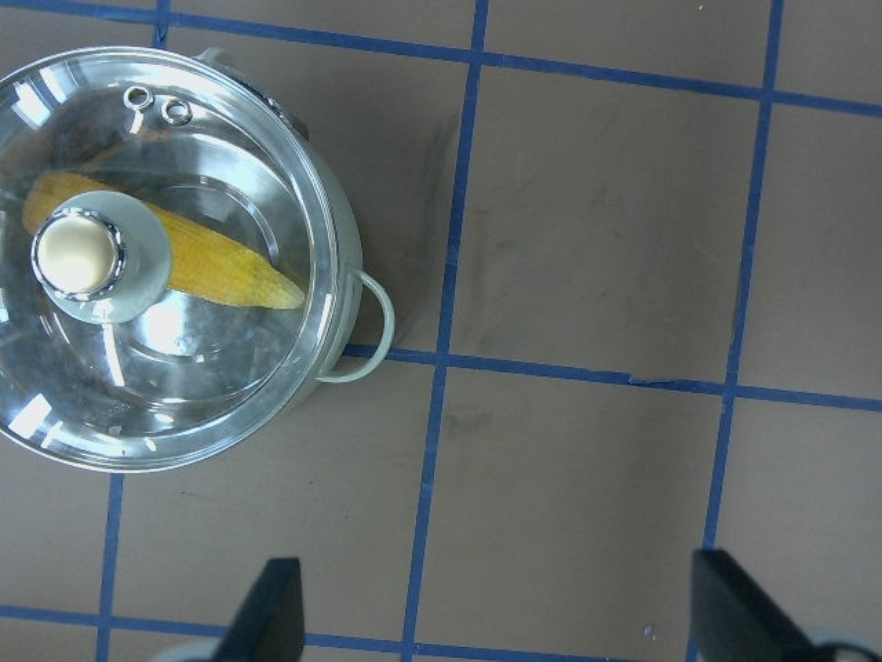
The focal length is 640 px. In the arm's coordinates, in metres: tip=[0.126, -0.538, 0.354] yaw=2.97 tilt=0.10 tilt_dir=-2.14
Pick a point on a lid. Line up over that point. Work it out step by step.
Lid: at (208, 360)
Where the gripper would land: (444, 403)
Gap right in the picture ≈ -0.160 m
Gap up in the picture ≈ 0.041 m
Picture right, in the arm's axes = (cos(yaw), sin(yaw)) = (cos(2.97), sin(2.97)) = (-0.985, 0.171)
Picture up, in the arm's axes = (-sin(yaw), cos(yaw)) = (-0.171, -0.985)
Move = gap right × picture right + gap up × picture up = -0.160 × (-0.985, 0.171) + 0.041 × (-0.171, -0.985) = (0.151, -0.068) m
Target = tip + move = (0.126, -0.538) + (0.151, -0.068) = (0.277, -0.606) m
Distance to move = √(0.151² + (-0.068)²) = 0.166 m
Lined up before the move (within 0.02 m)? 0.166 ≥ 0.02, so no
